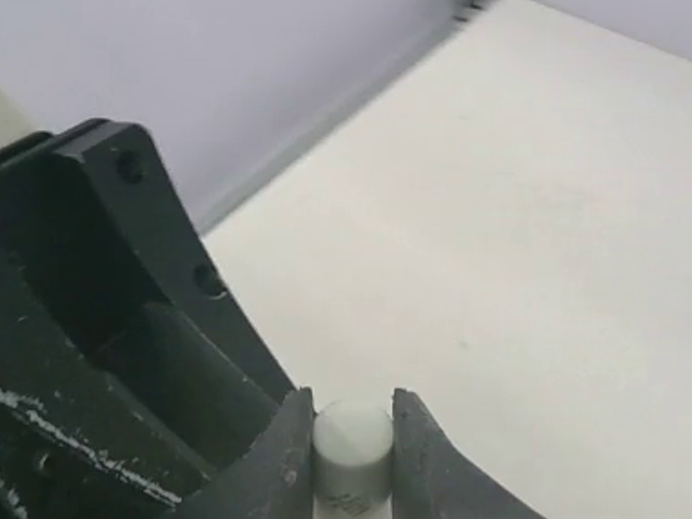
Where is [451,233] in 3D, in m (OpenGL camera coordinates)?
(0.102, 0.024, -0.686)

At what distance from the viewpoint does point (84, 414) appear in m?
0.143

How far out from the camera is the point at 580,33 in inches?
32.84

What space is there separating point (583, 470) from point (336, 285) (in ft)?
0.909

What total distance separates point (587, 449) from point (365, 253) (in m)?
0.276

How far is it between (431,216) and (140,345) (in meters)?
0.548

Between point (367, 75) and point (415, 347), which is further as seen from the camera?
point (367, 75)

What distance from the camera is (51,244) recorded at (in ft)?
0.551

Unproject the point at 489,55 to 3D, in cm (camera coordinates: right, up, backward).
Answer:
(16.7, 23.5, -84.1)

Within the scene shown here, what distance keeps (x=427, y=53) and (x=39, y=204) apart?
814 millimetres

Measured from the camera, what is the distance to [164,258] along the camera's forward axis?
170mm

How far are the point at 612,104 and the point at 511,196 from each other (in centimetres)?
16.5

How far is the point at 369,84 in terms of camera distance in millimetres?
914

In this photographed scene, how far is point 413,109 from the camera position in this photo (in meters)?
0.806

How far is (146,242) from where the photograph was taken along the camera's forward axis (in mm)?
168

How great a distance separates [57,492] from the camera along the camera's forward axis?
15.5 centimetres

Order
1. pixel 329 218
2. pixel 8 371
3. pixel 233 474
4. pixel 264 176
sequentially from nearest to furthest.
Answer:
pixel 233 474 < pixel 8 371 < pixel 329 218 < pixel 264 176

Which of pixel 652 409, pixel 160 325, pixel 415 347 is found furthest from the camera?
pixel 415 347

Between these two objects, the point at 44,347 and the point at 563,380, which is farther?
the point at 563,380

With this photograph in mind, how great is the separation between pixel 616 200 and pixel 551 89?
173mm

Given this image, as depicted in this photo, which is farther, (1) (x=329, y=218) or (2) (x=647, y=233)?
(1) (x=329, y=218)

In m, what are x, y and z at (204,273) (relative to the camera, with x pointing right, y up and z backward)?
(-0.035, -0.004, -0.178)

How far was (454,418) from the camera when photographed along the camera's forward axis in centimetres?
56.6
